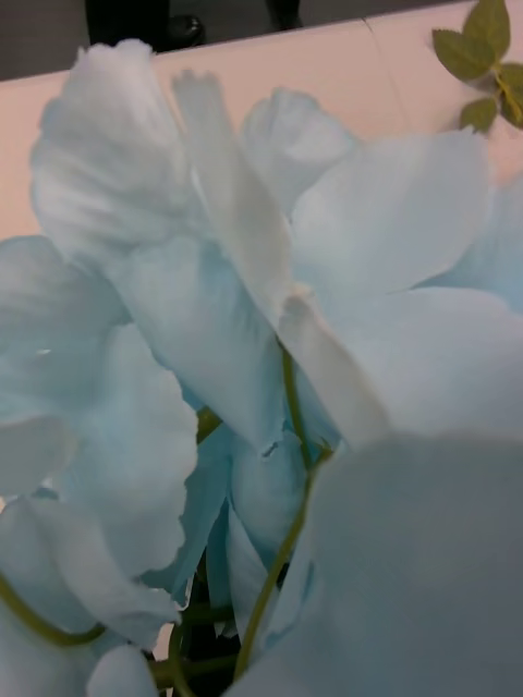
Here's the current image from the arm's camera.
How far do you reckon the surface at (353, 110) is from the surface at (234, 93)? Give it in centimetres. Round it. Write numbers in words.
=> ten centimetres
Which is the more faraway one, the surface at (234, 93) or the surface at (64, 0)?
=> the surface at (64, 0)
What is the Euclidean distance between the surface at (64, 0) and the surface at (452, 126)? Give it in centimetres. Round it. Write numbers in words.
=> one hundred eleven centimetres
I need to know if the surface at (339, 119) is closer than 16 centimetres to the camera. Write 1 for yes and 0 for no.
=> 0
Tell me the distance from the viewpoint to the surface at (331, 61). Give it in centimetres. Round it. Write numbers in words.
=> thirty-six centimetres
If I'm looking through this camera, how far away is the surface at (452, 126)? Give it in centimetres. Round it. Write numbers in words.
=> thirty-five centimetres
